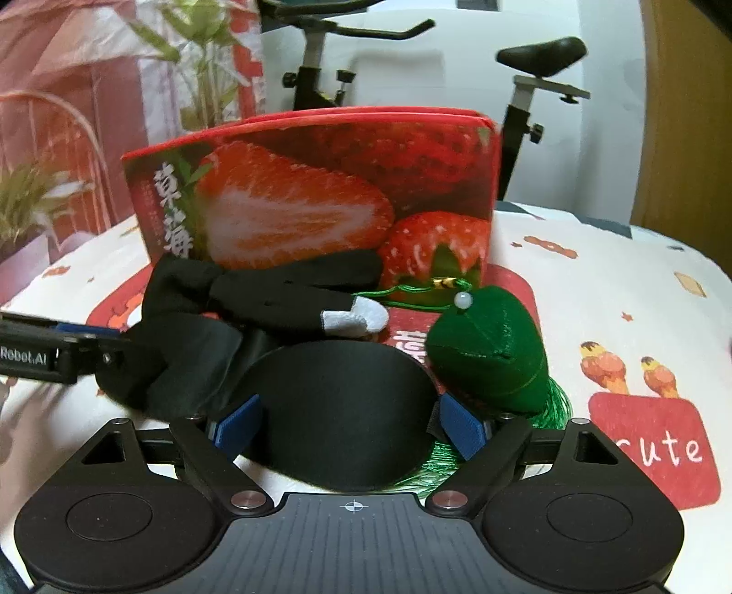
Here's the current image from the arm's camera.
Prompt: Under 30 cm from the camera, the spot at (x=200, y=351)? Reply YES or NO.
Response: YES.

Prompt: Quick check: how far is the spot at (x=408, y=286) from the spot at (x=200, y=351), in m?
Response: 0.140

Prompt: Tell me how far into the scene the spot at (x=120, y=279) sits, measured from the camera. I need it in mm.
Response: 317

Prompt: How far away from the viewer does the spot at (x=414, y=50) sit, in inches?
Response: 34.0

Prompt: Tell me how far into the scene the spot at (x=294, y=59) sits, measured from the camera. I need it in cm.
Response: 98.7

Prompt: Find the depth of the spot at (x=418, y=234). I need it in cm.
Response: 20.2

